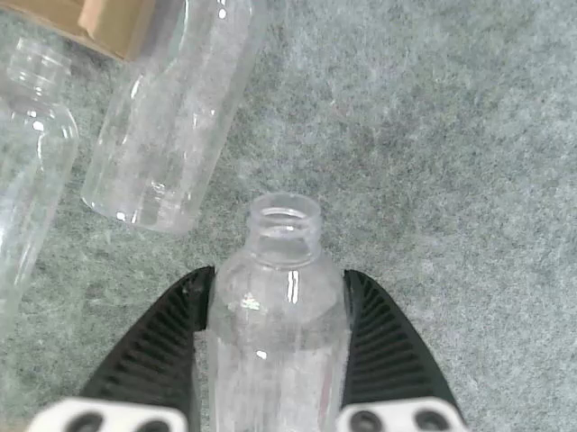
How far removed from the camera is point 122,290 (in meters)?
0.187

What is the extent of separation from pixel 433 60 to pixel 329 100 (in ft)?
0.168

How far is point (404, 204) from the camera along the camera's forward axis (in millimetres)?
199

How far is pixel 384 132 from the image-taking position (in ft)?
0.621

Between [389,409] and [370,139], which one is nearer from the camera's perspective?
[389,409]

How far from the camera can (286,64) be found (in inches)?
6.92

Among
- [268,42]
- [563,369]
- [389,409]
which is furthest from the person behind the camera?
[563,369]

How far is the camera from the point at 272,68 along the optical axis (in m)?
0.175

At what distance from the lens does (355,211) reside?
0.644 feet

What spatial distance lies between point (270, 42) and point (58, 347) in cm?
16.8

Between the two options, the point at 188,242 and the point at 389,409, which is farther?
the point at 188,242

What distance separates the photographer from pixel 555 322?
0.231 m

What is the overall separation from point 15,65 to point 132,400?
0.149 metres

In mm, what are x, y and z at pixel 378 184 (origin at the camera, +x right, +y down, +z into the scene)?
(39, -15, 195)

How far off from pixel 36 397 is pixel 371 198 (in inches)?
7.34

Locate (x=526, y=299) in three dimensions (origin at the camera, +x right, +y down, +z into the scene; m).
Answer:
(0.127, 0.045, 0.224)

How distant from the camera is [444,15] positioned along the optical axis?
0.182 metres
